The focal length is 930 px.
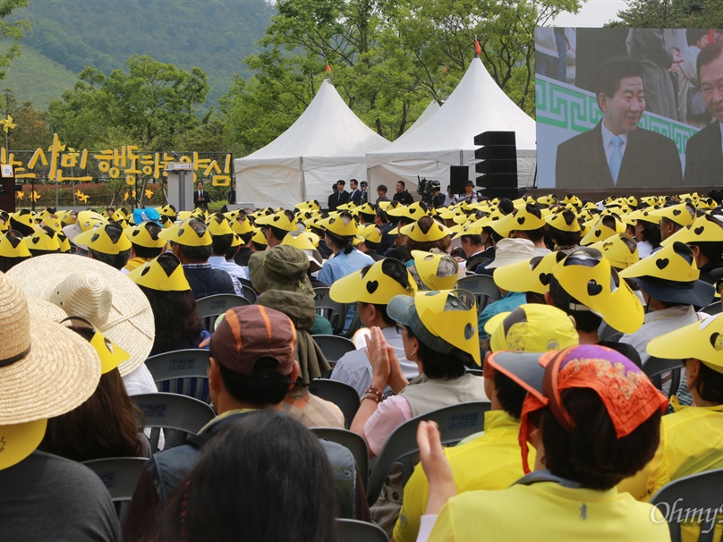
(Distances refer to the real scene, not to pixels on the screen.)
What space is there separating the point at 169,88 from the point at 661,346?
63.8 m

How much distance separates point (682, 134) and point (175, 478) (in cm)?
2753

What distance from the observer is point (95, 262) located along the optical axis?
4519 mm

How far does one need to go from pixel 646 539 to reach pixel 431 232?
22.0 feet

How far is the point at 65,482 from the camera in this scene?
2.15 meters

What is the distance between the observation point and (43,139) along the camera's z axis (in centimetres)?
6055

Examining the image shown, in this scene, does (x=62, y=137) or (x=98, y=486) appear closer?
(x=98, y=486)

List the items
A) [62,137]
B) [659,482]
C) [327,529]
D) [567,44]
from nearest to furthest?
[327,529] → [659,482] → [567,44] → [62,137]

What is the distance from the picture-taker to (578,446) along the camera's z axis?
1.95m

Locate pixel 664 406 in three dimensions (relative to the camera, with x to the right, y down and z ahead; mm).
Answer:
(664, 297, 2046)

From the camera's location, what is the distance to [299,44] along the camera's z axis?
4604cm

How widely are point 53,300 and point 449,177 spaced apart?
23.4m

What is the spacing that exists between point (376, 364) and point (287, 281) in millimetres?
2431

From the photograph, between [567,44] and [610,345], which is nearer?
[610,345]

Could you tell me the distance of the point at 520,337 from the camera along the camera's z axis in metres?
3.02

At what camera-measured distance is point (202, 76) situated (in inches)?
2516

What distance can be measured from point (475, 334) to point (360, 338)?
149cm

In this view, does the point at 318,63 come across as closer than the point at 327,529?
No

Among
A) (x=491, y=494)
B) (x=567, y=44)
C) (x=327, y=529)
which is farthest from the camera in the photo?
(x=567, y=44)

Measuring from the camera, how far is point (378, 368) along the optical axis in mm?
3649

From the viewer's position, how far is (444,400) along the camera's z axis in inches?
139

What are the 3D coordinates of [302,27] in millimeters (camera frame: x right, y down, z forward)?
(-2813, -11699, 44638)

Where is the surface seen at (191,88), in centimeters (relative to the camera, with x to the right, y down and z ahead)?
(-1154, -1245, 6324)
